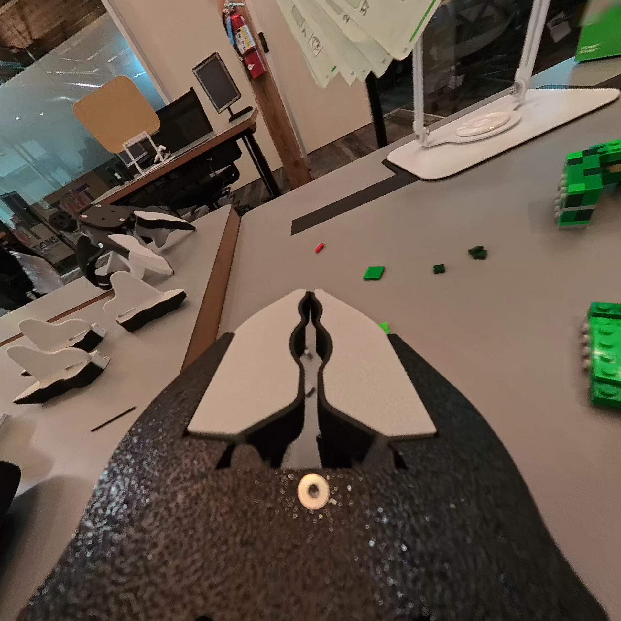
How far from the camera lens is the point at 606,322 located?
0.443ft

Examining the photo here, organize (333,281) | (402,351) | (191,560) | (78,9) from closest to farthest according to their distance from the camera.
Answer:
(191,560) → (402,351) → (333,281) → (78,9)

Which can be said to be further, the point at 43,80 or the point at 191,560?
the point at 43,80

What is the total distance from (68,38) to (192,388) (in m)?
4.403

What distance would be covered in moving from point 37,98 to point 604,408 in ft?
15.475

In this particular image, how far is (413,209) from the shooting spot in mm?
299

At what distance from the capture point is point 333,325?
0.101 m

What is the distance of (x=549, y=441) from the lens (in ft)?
0.398

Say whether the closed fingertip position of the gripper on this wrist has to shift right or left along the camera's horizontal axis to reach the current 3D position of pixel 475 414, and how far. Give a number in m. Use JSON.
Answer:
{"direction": "right", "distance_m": 0.043}

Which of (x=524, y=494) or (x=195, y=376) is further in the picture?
(x=195, y=376)

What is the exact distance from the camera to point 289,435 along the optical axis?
73mm

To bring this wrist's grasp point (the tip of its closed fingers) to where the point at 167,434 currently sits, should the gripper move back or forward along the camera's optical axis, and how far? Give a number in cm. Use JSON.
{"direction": "back", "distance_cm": 8.1}

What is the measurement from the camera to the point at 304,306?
0.114 meters

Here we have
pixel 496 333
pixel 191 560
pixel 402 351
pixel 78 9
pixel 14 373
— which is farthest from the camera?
pixel 78 9

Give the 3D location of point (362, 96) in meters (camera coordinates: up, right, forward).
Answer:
(2.546, 0.618, 3.100)

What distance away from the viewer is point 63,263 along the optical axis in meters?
4.128

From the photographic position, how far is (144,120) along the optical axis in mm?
1350

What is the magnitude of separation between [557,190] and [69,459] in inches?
17.76

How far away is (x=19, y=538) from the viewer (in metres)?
0.160

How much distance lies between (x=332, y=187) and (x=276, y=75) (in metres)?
3.432

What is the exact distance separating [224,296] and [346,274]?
16.0 cm

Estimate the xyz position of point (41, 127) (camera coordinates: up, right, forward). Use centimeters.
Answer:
(208.4, -306.6, 297.4)

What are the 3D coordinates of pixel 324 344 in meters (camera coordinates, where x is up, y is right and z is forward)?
(-0.013, 0.005, 0.099)

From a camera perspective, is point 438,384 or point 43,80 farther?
point 43,80

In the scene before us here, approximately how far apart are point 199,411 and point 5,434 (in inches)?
13.08

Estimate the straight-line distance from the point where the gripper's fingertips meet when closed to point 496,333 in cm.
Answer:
12.2

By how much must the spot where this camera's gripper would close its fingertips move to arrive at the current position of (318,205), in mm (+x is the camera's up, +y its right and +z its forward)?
(156, 13, 268)
